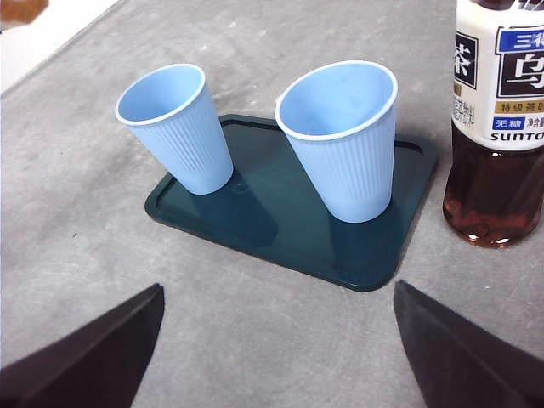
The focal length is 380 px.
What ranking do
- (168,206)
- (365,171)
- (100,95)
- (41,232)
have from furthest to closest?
(100,95) > (41,232) > (168,206) > (365,171)

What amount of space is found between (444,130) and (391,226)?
12.3cm

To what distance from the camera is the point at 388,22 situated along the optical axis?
0.519 m

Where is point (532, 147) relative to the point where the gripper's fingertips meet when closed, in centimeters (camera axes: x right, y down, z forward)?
(13.4, -5.9, 8.2)

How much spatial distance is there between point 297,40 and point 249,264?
14.62 inches

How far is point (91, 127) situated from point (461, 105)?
1.719 ft

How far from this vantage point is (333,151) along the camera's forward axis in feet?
0.827

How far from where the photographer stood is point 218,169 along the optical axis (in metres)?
0.384

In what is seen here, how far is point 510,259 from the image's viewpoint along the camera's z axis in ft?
0.900

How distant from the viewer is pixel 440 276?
0.280 m

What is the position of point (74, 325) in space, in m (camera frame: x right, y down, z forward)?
(-0.184, 0.111, 0.347)

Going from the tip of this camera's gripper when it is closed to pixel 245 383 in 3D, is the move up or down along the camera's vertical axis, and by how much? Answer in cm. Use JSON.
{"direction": "down", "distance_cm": 9.8}

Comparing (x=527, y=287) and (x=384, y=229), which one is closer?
(x=527, y=287)

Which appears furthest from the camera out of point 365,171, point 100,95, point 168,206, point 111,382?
point 100,95

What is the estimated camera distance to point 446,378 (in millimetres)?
91

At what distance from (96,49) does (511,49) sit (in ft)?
2.564

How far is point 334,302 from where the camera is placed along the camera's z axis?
0.954ft

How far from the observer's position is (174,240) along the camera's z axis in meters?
0.379

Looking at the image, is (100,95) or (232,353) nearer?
(232,353)

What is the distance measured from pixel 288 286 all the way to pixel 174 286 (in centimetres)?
10.6

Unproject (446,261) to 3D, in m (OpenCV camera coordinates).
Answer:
(0.125, 0.044, 0.287)

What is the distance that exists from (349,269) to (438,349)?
207 mm

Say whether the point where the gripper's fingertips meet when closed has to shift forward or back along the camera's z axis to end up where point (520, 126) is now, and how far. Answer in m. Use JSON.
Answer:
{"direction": "forward", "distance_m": 0.072}

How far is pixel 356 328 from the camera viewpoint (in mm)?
274

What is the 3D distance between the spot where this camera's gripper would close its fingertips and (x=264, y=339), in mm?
181

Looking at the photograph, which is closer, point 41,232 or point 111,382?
point 111,382

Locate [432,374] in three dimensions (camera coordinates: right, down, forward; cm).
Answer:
(3.9, 4.4, 9.8)
